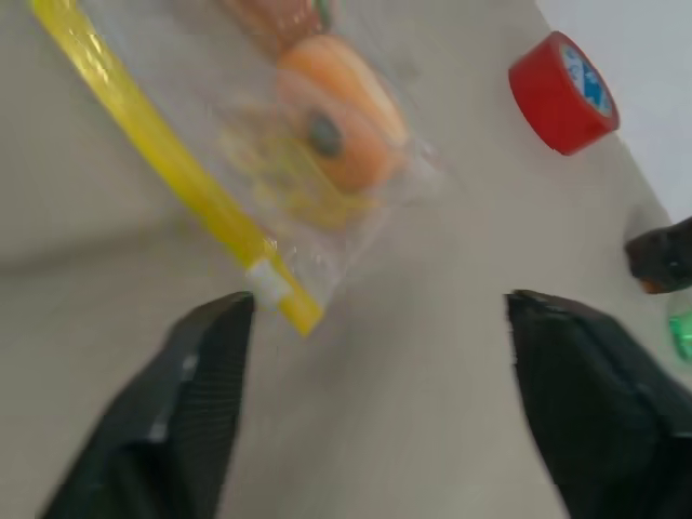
- the surface at 202,363 vs the surface at 242,361 farther: The surface at 242,361
- distance to the surface at 550,70 minus distance to the surface at 519,330: 10.7 inches
- the surface at 204,316 camera distance: 3.1 inches
- camera-to-surface at 536,314 distance: 3.3 inches
- depth reading for the surface at 542,454: 3.1 inches
- the surface at 550,70 to the surface at 519,330 straight line: 14.0 inches
